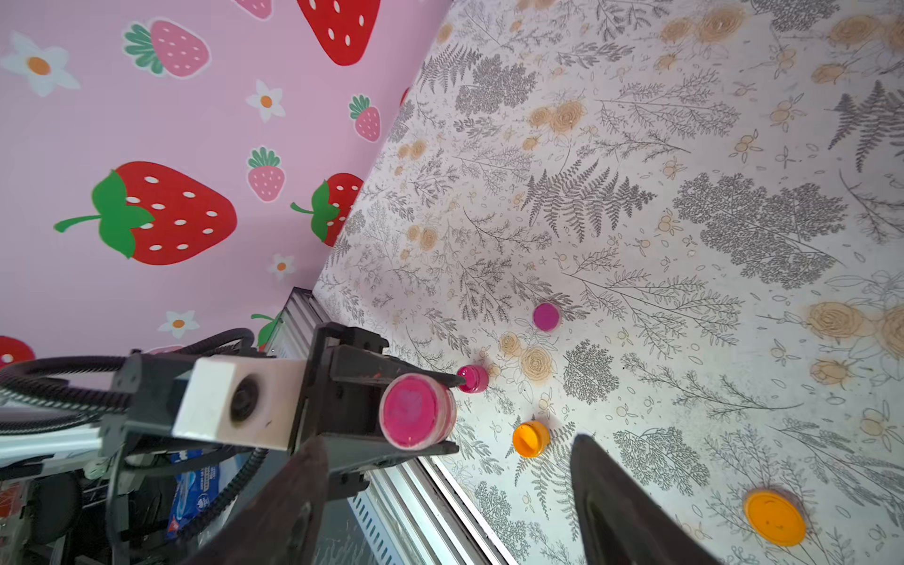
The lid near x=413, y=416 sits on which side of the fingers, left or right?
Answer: Left
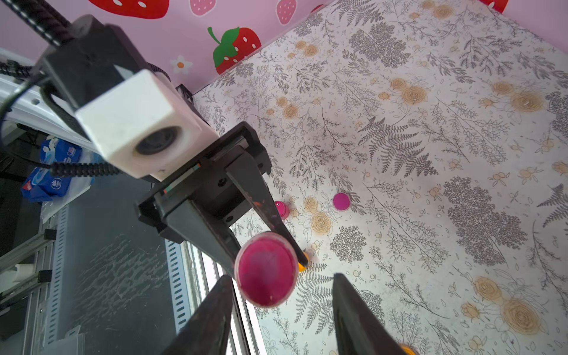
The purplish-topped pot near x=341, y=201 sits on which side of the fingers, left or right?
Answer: Right
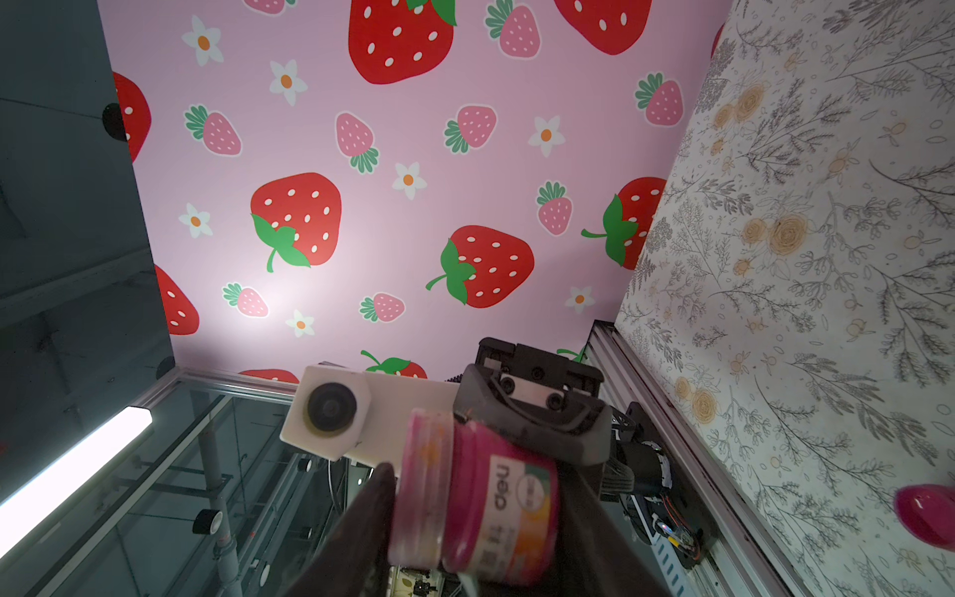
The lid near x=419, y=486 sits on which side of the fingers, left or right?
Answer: Left
